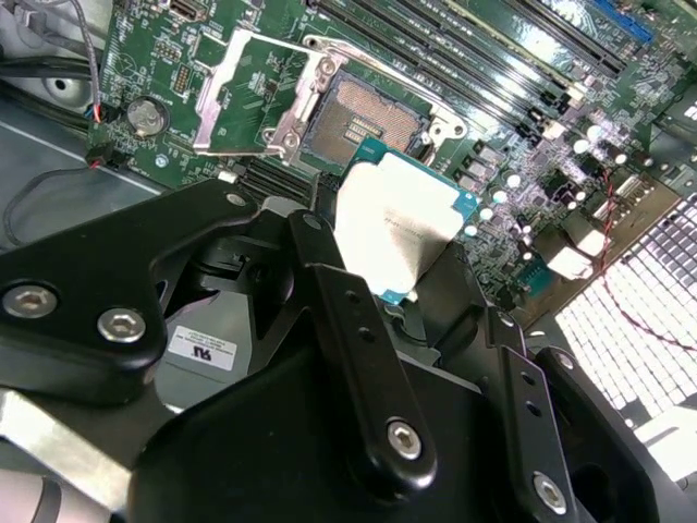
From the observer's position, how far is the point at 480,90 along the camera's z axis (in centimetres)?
23.4

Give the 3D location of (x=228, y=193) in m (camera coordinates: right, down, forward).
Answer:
(-0.030, -0.016, 0.108)

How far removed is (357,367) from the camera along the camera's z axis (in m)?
0.071

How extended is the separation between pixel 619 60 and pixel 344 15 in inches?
5.69

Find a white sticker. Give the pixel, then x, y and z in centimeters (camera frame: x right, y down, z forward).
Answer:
(203, 352), at (-6.7, 4.3, 20.0)

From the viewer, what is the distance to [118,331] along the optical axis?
62 mm

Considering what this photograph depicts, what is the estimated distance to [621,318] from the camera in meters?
0.237

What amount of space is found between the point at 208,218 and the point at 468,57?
0.186m

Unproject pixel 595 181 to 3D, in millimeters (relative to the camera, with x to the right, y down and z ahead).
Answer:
(147, -46, 253)

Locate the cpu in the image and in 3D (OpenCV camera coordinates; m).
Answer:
(398,223), at (0.017, -0.012, 0.149)

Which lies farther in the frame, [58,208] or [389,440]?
[58,208]

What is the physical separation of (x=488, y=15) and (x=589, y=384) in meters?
0.186

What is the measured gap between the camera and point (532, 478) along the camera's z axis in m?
0.069

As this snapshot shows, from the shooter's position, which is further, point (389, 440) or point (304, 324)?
point (304, 324)

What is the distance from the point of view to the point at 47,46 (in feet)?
0.794

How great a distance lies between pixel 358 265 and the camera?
15.7cm

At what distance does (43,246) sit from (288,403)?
46 millimetres

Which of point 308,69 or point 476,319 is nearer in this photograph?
point 476,319

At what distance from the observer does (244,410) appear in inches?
2.49
